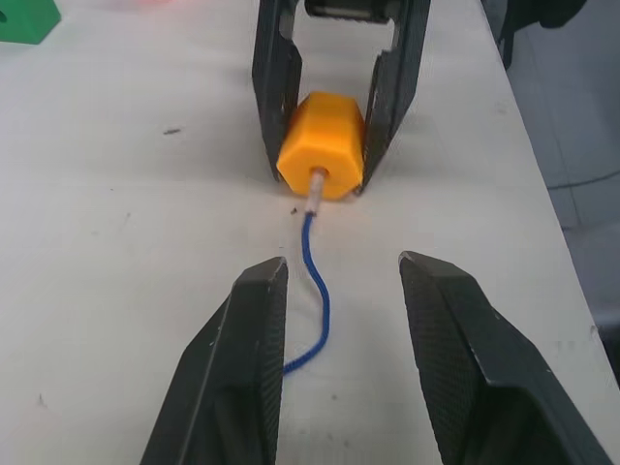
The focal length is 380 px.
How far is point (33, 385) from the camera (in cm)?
10.5
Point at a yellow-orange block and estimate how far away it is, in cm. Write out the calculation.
Pixel: (325, 131)
Endpoints: (284, 139), (361, 151)
Span in pixels = √((361 − 284)² + (151 − 139)²) = 78 px
Actual span ≈ 2.8 cm
Distance from the camera = focal length × actual span ÷ span in pixels = 380 × 2.8 ÷ 78 = 13.6 cm
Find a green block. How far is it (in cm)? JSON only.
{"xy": [26, 19], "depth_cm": 19.7}
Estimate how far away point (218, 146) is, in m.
0.162
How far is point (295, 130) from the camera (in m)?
0.137
